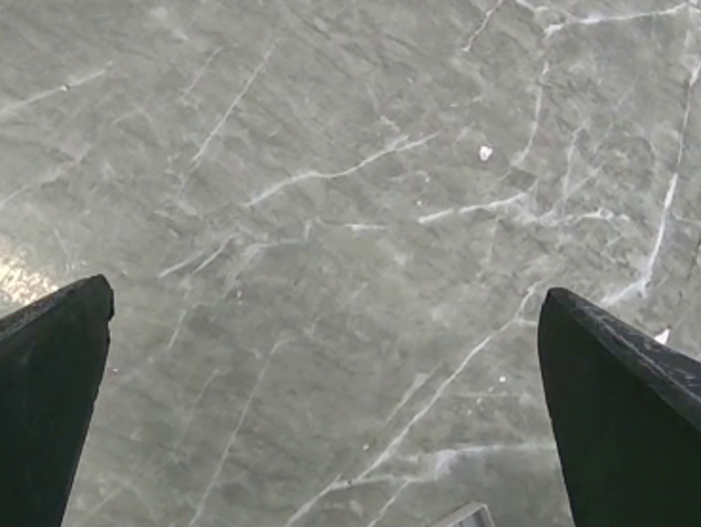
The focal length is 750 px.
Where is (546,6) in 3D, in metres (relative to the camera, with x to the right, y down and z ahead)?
(0.135, -0.176, 0.498)

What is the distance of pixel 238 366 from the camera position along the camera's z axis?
361 millimetres

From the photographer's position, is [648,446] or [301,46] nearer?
[648,446]

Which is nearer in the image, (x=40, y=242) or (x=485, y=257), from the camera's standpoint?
(x=40, y=242)

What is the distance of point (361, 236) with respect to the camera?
403mm

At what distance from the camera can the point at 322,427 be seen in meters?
0.376

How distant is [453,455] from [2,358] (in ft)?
1.089

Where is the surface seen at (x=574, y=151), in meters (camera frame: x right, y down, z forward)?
(0.148, -0.074, 0.487)

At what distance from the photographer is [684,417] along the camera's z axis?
0.085 m

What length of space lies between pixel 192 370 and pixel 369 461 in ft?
0.337

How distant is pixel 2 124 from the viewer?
328 mm

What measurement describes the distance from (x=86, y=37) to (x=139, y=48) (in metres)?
0.025

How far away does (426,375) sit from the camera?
40.8cm

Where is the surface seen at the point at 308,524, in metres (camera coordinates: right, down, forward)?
(-0.020, 0.124, 0.364)

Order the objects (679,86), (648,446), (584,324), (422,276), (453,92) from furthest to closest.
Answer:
(679,86)
(453,92)
(422,276)
(584,324)
(648,446)

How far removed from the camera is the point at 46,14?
34.4cm

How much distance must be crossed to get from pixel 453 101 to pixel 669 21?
9.12 inches

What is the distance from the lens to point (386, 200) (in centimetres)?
41.4

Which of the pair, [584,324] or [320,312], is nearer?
[584,324]

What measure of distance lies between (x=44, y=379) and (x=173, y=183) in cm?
25.0

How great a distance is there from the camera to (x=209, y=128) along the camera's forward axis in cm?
37.3

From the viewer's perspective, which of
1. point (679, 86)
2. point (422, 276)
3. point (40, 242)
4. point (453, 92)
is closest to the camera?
point (40, 242)

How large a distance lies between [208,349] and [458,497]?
0.159m
